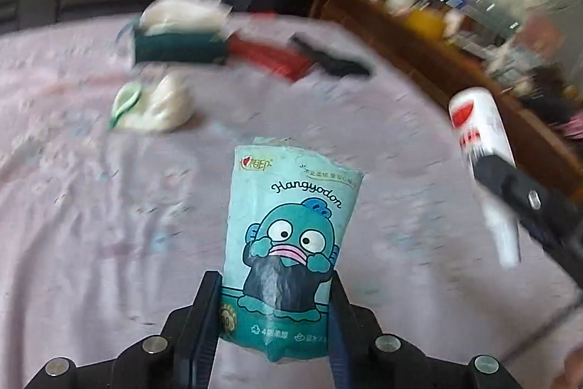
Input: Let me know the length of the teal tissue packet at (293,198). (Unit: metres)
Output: approx. 0.068 m
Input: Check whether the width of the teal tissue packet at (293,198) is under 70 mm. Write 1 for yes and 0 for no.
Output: 1
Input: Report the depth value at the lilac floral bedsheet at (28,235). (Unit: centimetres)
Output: approx. 23.7 cm
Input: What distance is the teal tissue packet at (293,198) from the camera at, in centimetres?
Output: approx. 10.8 cm
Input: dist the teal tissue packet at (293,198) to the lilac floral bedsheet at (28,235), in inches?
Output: approx. 10.3 in
